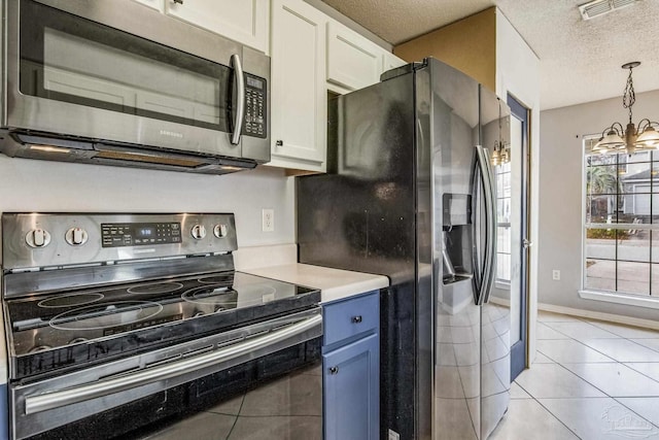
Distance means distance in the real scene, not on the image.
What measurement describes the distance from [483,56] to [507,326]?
5.26ft

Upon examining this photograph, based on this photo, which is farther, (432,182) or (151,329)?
(432,182)

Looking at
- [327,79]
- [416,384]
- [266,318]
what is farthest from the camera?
[327,79]

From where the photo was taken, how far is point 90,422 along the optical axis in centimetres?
77

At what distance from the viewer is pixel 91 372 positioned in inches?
30.4

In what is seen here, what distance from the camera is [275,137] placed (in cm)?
157

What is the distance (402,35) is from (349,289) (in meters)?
2.01

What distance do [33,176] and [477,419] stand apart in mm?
2091

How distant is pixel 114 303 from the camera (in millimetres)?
1115

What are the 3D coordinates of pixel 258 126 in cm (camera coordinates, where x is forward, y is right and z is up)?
(144, -28, 37)

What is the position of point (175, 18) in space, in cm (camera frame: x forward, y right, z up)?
(125, -52, 68)

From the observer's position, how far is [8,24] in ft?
3.05

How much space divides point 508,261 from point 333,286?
52.3 inches

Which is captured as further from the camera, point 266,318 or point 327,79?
point 327,79

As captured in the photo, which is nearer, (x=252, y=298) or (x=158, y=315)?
(x=158, y=315)

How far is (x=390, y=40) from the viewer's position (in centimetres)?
269

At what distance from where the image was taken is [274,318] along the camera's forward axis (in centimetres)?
115

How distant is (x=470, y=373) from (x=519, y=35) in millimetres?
2263

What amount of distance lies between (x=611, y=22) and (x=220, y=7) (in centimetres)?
248

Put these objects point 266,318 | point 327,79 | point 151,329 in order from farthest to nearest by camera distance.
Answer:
1. point 327,79
2. point 266,318
3. point 151,329

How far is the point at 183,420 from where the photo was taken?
0.92 m

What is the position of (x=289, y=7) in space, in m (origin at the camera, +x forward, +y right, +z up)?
(1.60, -0.17, 0.92)

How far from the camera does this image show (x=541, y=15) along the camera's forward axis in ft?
7.54
